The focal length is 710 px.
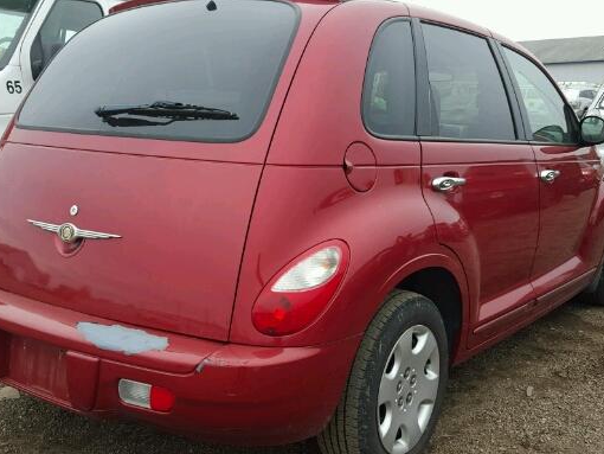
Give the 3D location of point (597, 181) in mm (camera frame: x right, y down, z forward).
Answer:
(1696, -258, 4137)

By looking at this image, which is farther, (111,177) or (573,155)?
(573,155)

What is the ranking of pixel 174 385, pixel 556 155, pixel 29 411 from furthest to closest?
pixel 556 155
pixel 29 411
pixel 174 385

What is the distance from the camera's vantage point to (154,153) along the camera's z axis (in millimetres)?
2284

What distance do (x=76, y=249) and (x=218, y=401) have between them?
0.68 m

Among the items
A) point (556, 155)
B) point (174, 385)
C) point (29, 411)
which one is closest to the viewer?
point (174, 385)

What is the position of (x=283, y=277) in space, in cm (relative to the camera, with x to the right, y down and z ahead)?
(-5, 15, 207)

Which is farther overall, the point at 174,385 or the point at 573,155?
the point at 573,155

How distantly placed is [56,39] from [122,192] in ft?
10.6

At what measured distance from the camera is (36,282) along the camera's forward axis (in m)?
2.32

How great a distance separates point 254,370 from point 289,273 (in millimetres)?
297

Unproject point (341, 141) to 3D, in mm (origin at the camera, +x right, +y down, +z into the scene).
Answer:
(125, -270, 2272)

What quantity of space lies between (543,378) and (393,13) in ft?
6.59

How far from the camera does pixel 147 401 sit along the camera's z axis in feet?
6.88

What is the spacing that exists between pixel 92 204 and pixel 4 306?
47cm

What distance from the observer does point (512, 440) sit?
296 cm

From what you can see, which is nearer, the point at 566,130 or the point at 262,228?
the point at 262,228

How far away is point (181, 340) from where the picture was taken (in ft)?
6.79

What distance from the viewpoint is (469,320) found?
2.91 metres

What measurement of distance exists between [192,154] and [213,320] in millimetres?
533

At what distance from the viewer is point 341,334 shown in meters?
2.15

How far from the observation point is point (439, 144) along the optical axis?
2738mm

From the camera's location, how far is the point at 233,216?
82.9 inches
